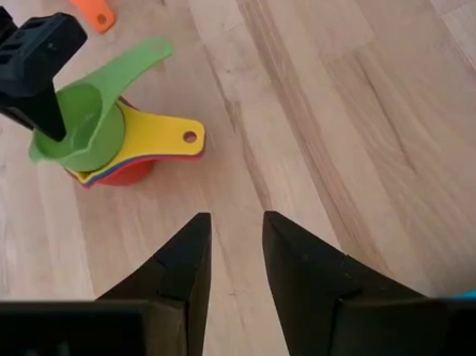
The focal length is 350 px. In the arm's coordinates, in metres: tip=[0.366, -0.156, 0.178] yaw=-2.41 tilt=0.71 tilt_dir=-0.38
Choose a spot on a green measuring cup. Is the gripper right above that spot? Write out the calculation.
Green measuring cup: at (83, 126)
Where the gripper would land: (306, 249)
Gap right in the picture ~ -0.160 m
Gap up in the picture ~ 0.096 m
Picture right, in the arm's axes = (cos(yaw), sin(yaw)) = (cos(-2.41), sin(-2.41)) = (-0.744, -0.668)
Picture up, in the arm's axes = (-sin(yaw), cos(yaw)) = (0.668, -0.744)
Move = gap right * picture right + gap up * picture up = -0.160 * (-0.744, -0.668) + 0.096 * (0.668, -0.744) = (0.183, 0.035) m
New position = tip + move = (0.366, -0.156) + (0.183, 0.035) = (0.549, -0.121) m
Distance to move = sqrt(0.183**2 + 0.035**2) = 0.186 m
Lined up (within 0.02 m)? 0.186 >= 0.02, so no
